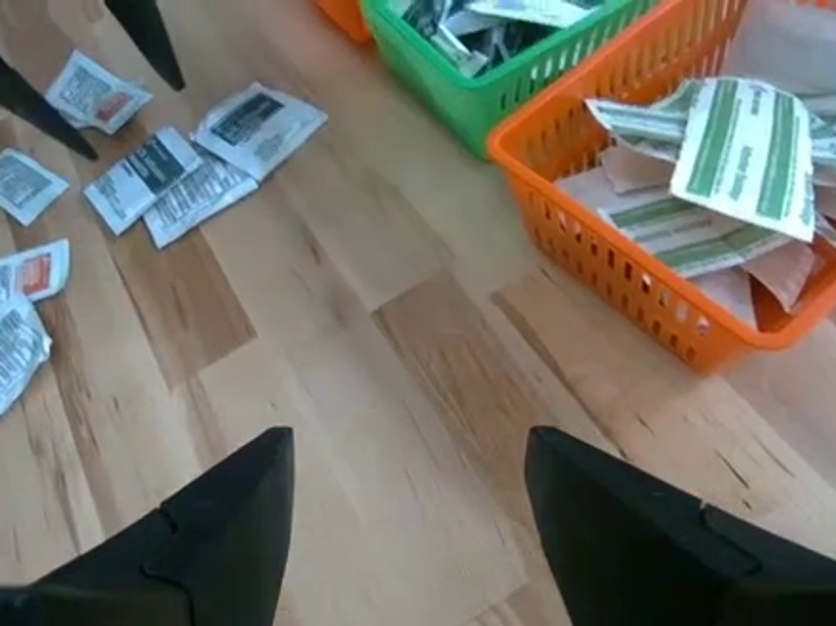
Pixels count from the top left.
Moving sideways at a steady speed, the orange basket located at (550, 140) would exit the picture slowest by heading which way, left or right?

left

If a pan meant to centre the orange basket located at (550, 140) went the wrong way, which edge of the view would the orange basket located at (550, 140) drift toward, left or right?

right

